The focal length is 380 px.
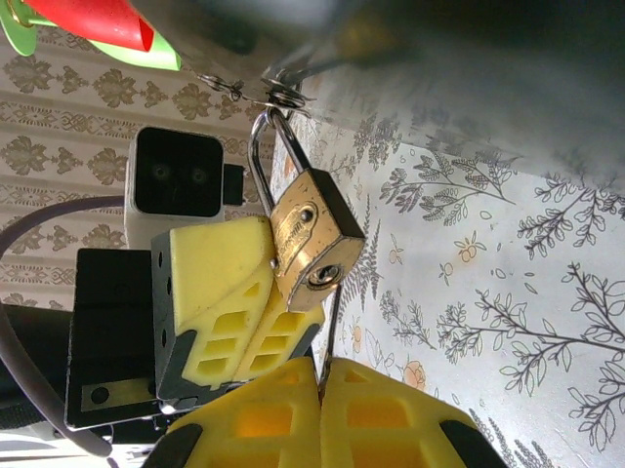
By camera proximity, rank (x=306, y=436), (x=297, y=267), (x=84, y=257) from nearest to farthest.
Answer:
(x=306, y=436) < (x=297, y=267) < (x=84, y=257)

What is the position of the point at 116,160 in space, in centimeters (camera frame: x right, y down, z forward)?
(-36.9, -13.6, 70.3)

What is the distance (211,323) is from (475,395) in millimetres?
101

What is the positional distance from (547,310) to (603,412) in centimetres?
2.9

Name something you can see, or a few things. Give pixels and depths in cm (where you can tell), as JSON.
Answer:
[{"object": "key", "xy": [332, 327]}, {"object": "small brass padlock", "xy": [308, 239], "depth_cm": 9.3}, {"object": "keyhole", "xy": [325, 276], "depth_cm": 9.5}]

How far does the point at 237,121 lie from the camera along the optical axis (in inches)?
29.37

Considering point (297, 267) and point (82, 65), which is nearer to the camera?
point (297, 267)

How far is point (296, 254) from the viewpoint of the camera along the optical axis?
3.74 inches

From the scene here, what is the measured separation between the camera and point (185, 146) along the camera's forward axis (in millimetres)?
183

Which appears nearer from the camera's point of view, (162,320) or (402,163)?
(162,320)

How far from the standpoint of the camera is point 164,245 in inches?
5.01

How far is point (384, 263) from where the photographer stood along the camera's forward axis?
0.738 feet

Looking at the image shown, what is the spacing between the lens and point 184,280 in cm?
11.2

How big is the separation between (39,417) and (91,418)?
0.080 metres

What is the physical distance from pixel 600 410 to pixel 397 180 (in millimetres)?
145

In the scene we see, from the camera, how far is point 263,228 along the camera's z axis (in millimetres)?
109

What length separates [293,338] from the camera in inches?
5.25

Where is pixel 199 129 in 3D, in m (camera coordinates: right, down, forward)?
(-0.222, -0.201, 0.731)
